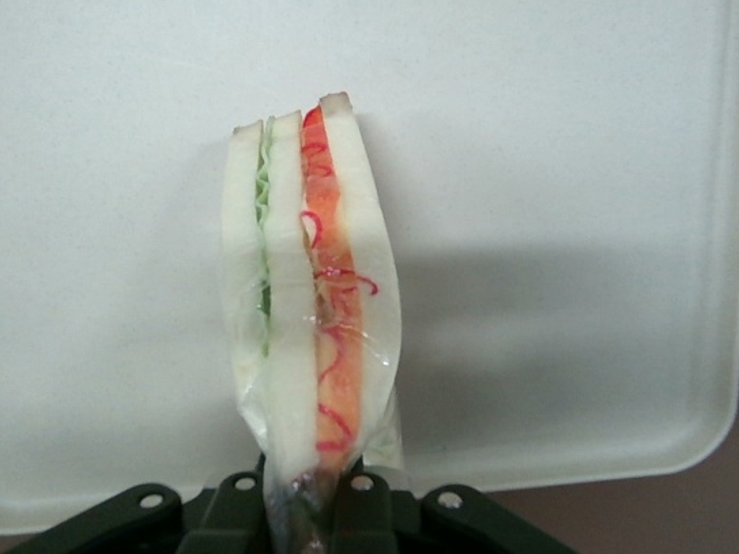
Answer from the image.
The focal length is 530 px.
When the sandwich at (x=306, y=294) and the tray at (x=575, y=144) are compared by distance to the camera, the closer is the sandwich.
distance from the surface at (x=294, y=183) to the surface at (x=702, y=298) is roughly 201 mm
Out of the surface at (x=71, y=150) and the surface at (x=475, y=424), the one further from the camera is the surface at (x=475, y=424).
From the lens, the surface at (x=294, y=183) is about 181 mm away.
